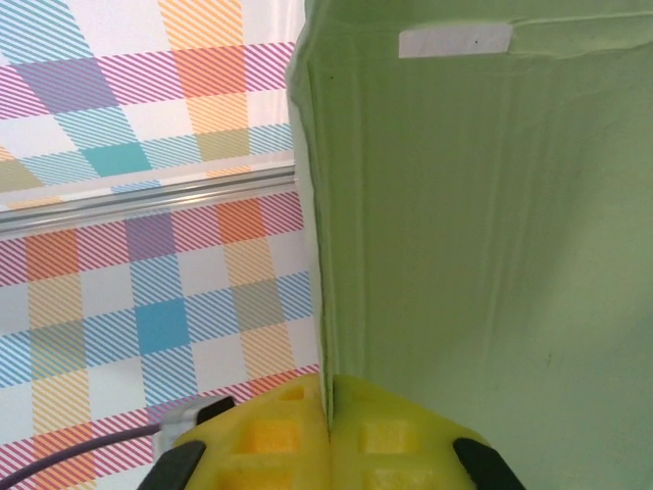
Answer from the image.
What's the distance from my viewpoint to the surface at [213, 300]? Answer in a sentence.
The range from the camera to the surface at [213, 300] is 29.5 in.
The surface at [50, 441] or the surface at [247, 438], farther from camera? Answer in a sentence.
Of the surface at [50, 441] and the surface at [247, 438], the more remote from the camera is the surface at [50, 441].
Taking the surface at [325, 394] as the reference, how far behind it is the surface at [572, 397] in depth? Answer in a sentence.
From the viewpoint, the surface at [572, 397] is farther than the surface at [325, 394] by approximately 3.0 in.
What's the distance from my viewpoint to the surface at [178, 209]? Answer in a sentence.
The surface at [178, 209] has a depth from the camera of 31.4 in.
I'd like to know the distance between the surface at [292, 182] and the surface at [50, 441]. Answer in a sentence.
The direct distance between the surface at [292, 182] and the surface at [50, 441] works out to 24.2 in.
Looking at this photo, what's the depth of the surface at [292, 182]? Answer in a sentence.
Seen from the camera, the surface at [292, 182] lies at a depth of 32.6 in.
